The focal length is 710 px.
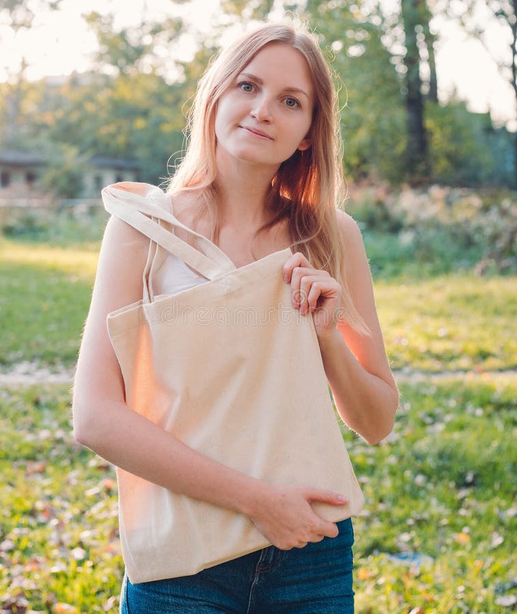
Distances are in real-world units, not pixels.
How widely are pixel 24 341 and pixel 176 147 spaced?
29059 millimetres

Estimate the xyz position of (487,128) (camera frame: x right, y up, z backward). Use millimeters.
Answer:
(7998, 6243, -24766)

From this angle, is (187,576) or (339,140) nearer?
(187,576)

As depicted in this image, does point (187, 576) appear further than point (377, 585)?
No

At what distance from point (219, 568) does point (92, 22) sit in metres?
40.3

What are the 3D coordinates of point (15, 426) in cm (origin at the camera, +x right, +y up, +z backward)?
(-200, -99, -584)

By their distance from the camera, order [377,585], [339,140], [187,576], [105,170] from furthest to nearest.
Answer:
[105,170], [377,585], [339,140], [187,576]

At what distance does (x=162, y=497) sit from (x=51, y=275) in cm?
1312

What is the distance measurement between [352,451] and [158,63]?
1623 inches

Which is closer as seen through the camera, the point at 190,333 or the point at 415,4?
the point at 190,333

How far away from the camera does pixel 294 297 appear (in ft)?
5.25

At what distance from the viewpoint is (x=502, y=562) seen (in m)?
3.68

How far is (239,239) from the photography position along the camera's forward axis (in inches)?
71.4

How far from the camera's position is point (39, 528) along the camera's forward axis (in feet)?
13.2

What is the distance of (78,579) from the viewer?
338 centimetres

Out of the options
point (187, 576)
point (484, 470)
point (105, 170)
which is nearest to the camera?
point (187, 576)

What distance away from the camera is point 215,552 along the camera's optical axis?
4.89ft

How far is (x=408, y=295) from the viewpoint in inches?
447

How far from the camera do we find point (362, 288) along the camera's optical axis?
1927 millimetres

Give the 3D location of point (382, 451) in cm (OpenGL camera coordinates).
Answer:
(91, -106, -521)

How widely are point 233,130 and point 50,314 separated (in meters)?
8.88

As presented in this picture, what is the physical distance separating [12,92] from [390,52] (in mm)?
35033

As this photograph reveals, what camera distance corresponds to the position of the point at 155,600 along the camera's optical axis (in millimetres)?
1529
